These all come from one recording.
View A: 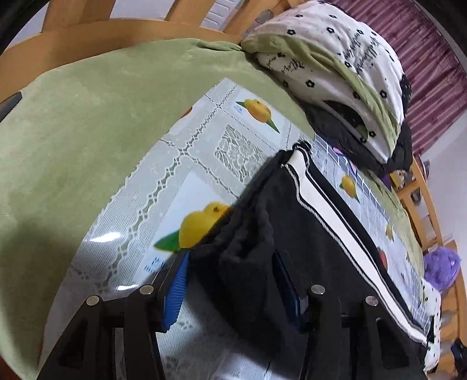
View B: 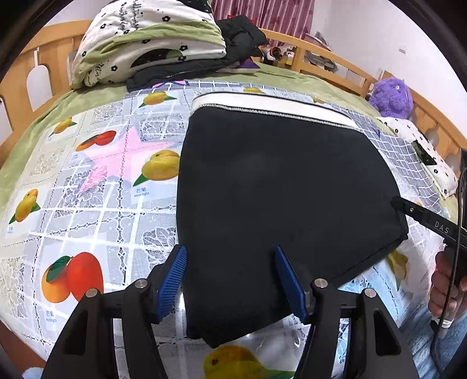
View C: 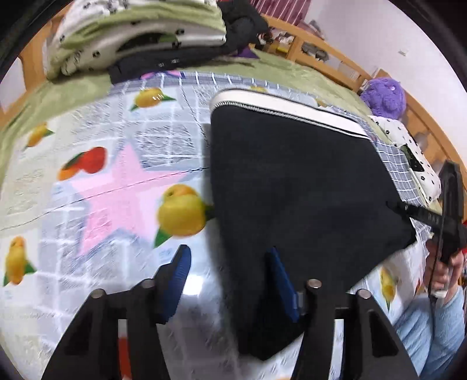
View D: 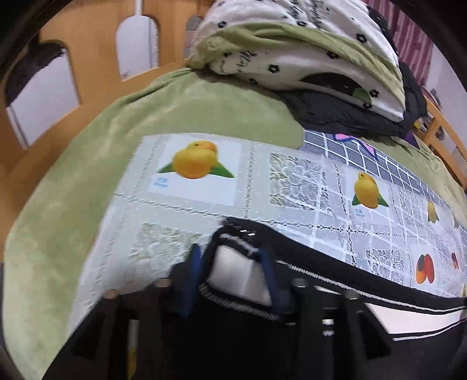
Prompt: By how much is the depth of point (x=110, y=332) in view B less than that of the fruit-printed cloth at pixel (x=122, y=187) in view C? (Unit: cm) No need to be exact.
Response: 13 cm.

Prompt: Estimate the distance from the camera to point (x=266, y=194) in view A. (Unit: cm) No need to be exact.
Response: Roughly 16 cm.

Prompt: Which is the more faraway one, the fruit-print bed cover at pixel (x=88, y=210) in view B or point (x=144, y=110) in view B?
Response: Point (x=144, y=110) in view B.

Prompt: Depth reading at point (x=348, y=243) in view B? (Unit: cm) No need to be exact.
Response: Roughly 13 cm.

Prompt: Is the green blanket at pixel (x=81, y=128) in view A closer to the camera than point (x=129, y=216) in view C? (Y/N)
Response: Y.

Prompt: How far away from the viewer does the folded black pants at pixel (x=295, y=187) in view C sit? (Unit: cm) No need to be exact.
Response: Roughly 17 cm.

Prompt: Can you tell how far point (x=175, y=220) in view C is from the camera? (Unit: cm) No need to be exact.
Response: Roughly 17 cm.

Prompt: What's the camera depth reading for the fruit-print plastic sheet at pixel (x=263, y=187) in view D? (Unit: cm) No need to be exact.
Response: Roughly 19 cm.

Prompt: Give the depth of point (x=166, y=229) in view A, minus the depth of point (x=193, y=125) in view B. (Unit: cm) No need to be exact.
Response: -9 cm.

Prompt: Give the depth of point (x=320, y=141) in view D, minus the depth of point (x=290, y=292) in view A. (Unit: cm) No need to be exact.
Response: 20 cm.

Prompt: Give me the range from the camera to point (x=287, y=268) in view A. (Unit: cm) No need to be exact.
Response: Roughly 9 cm.

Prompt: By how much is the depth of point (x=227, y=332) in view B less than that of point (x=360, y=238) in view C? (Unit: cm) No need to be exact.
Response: 8 cm.

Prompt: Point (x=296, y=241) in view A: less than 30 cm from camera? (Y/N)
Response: Y.

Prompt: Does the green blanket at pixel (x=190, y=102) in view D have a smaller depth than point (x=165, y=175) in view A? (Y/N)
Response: N.

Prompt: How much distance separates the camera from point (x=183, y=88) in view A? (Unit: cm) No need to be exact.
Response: Roughly 22 cm.

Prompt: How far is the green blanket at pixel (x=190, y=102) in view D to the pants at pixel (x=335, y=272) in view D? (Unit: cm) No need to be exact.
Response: Roughly 37 cm.

